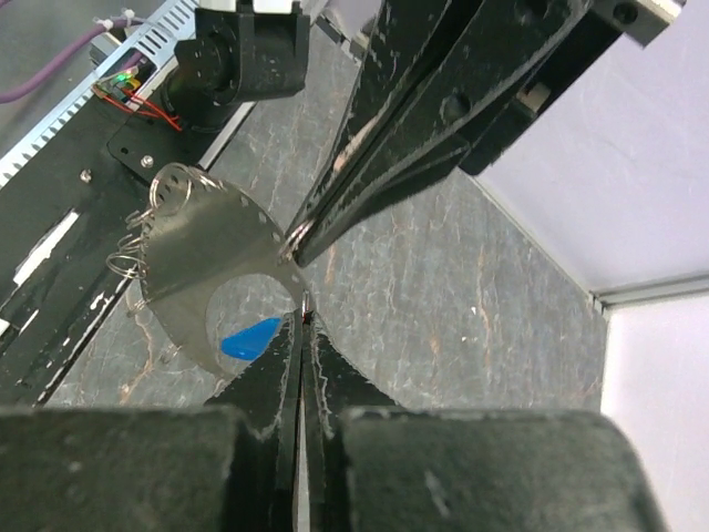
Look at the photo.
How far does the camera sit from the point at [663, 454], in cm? Approximately 72.3 centimeters
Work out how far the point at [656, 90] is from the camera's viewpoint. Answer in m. Approximately 0.618 meters
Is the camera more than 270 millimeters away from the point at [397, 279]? Yep
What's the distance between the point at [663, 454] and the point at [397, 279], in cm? Approximately 48.6 centimeters
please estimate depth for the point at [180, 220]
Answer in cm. Approximately 18.9 centimeters
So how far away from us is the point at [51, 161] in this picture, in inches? Approximately 14.1 inches
